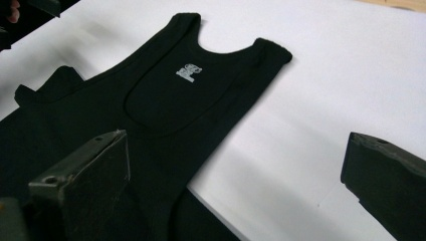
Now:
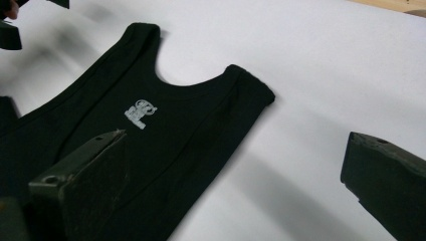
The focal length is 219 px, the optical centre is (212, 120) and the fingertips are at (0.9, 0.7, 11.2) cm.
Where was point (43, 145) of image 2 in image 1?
[111, 95]
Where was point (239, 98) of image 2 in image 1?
[265, 59]
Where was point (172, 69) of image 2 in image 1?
[212, 43]
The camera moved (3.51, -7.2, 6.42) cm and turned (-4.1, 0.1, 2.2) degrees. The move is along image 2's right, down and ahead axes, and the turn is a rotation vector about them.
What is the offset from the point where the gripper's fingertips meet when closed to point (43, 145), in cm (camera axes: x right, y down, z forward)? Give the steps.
Match in image 1: (111, 95)
Lens distortion: small
With the camera's turn undone = (111, 95) rotated by (4.1, -0.1, -2.2) degrees = (108, 83)
Disparity in x = 108 − 43 = 65 px
Pixels from centre = 108 − 212 = -104 px
Depth = (focal length × move right − pixels from centre × move ahead) ÷ disparity = (219 × 3.51 − (-104) × 6.42) ÷ 65 = (768.69 − (-667.68)) ÷ 65 = 1436.37 ÷ 65 = 22.1 cm
Right of the camera ≈ -17.2 cm
Down from the camera ≈ 2.5 cm
Offset = (right, down, depth) − fingertips = (-17.2, 2.5, 22.1) − (0.9, 0.7, 11.2) = (-18.1, 1.8, 10.9) cm
Between the fingers? no
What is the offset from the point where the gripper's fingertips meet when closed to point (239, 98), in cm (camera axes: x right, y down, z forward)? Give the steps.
Match in image 1: (265, 59)
Lens distortion: small
With the camera's turn undone = (265, 59) rotated by (4.1, -0.1, -2.2) degrees = (263, 40)
Disparity in y = 40 − 98 = -58 px
Pixels from centre = 40 − 120 = -80 px
Depth = (focal length × move down − pixels from centre × move ahead) ÷ disparity = (219 × (-7.2) − (-80) × 6.42) ÷ (-58) = (-1576.8 − (-513.6)) ÷ (-58) = -1063.2 ÷ (-58) = 18.3 cm
Right of the camera = (x − centre x) × depth ÷ focal length = (239 − 212) × 18.3 ÷ 219 = 2.3 cm
Down from the camera = (y − centre y) × depth ÷ focal length = (98 − 120) × 18.3 ÷ 219 = -1.8 cm
Offset = (right, down, depth) − fingertips = (2.3, -1.8, 18.3) − (0.9, 0.7, 11.2) = (1.4, -2.5, 7.1) cm
Between the fingers? no
